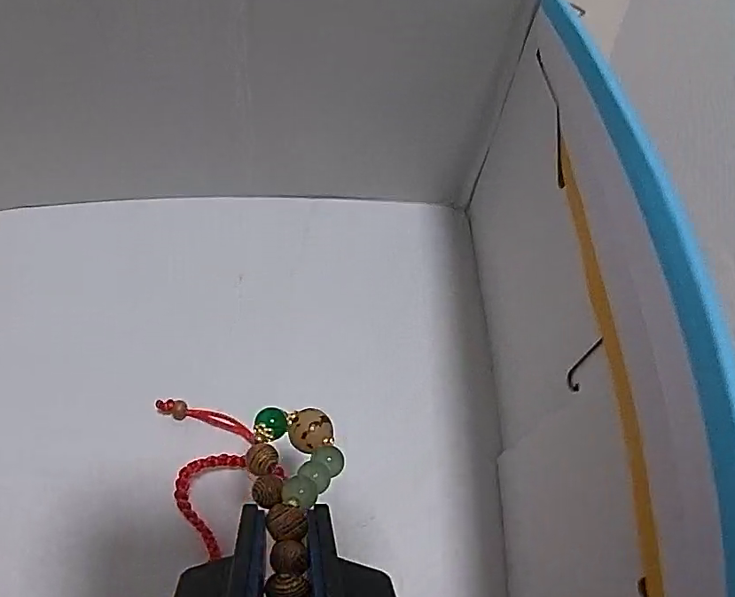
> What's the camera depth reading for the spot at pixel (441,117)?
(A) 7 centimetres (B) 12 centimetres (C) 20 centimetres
(C)
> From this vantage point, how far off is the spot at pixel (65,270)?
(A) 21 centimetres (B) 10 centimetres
(A)
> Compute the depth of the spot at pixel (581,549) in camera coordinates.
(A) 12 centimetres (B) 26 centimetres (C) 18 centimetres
(A)
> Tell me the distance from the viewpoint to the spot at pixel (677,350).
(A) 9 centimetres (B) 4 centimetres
(A)
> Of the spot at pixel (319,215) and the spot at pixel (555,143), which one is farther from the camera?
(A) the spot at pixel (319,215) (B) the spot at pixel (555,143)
(A)
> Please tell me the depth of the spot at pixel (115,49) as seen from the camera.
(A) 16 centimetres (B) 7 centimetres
(A)
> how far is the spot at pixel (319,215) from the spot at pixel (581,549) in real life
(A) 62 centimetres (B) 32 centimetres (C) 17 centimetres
(C)
